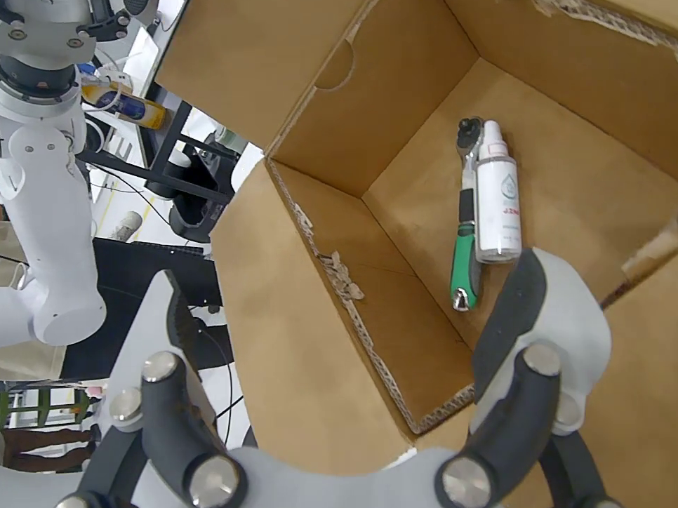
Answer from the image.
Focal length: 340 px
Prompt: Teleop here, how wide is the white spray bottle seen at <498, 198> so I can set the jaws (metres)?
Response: Around 0.038 m.

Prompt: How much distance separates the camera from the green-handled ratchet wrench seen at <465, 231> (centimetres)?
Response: Around 34.4 cm.

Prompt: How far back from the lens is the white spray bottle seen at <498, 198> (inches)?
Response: Around 12.4 in.

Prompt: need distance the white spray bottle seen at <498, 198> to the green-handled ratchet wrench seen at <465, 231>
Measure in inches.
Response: Around 1.9 in.

